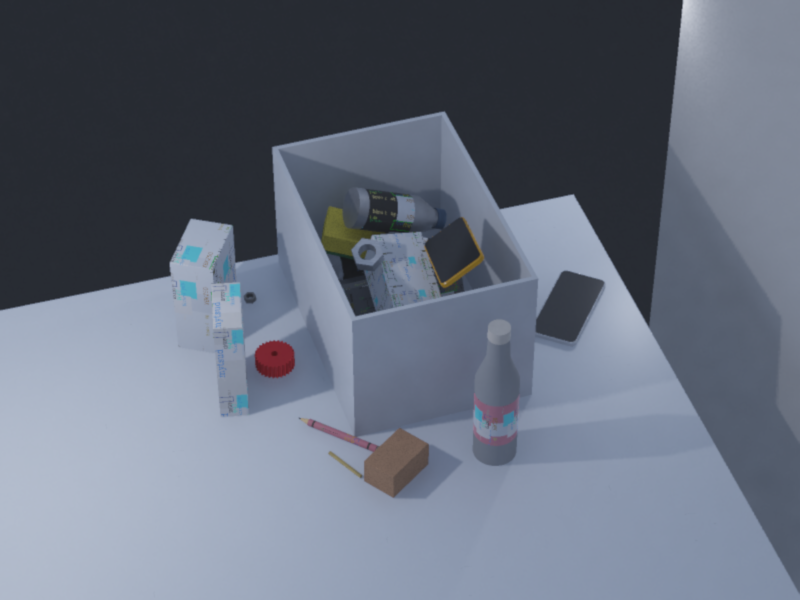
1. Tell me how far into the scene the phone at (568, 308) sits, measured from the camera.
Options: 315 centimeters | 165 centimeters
315 centimeters
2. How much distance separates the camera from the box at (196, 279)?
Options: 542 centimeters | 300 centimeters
300 centimeters
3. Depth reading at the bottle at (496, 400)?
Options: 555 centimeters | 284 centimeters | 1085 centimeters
284 centimeters
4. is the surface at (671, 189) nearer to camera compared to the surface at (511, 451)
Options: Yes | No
No
